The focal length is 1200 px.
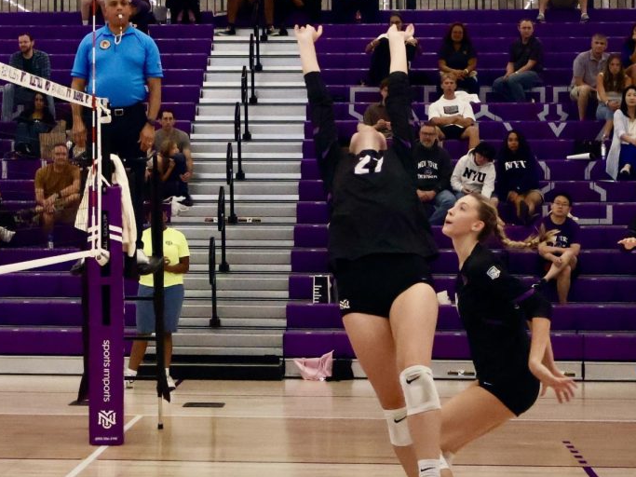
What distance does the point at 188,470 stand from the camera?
682 centimetres

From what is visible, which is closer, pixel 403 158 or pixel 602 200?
pixel 403 158

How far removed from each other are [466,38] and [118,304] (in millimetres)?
9085

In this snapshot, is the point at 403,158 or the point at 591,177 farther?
the point at 591,177

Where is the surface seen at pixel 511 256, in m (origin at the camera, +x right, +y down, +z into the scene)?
(2.00, 0.19, 12.36)

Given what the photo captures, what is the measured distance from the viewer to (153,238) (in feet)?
26.8

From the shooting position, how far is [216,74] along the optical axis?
16.8m

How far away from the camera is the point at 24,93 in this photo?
7376 mm

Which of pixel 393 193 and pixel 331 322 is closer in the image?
pixel 393 193

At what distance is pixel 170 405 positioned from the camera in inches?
378

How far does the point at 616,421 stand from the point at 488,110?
23.0ft

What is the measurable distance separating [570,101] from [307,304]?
16.8ft

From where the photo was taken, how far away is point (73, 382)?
1130cm

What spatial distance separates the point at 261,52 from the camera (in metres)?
17.4

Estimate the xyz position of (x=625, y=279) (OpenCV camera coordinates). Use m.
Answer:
(3.19, 0.43, 12.36)

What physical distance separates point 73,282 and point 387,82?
336 inches

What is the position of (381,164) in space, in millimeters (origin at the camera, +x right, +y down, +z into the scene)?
(249, -291, 4697)

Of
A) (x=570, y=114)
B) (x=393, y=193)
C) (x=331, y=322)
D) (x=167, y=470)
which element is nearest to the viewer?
(x=393, y=193)

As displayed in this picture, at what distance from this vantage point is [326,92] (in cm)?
490

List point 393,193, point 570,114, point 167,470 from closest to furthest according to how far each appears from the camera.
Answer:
point 393,193, point 167,470, point 570,114

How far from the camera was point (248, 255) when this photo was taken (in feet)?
43.6

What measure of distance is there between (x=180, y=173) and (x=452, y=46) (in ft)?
13.6

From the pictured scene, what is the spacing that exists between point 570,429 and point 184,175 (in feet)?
21.6
